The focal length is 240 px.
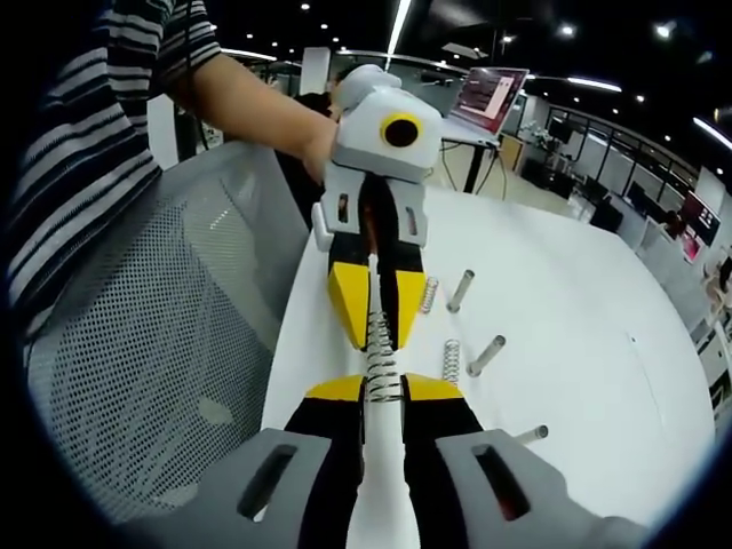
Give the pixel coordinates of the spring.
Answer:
(381, 359)

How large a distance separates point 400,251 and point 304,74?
6152 millimetres

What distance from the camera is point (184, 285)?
0.17 m

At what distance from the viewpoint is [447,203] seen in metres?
0.52

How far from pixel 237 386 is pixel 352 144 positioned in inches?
9.00

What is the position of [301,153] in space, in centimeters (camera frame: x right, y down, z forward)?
(-7.9, -12.8, 23.1)

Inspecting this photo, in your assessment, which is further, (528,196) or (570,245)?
(528,196)

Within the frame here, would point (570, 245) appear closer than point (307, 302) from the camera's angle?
No

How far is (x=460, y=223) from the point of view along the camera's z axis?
45.4 centimetres

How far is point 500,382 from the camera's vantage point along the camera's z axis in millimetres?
207

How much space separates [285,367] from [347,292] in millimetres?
126

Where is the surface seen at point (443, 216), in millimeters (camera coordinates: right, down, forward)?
(137, -112, 466)

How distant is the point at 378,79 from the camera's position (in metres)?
0.13

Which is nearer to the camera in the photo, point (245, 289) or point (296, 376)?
point (296, 376)

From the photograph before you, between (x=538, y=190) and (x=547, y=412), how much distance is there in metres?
4.95

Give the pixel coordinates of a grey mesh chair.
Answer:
(172, 332)

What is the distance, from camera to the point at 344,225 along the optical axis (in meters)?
0.15

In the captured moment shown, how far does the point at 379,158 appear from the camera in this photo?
15.7cm

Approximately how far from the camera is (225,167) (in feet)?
0.72
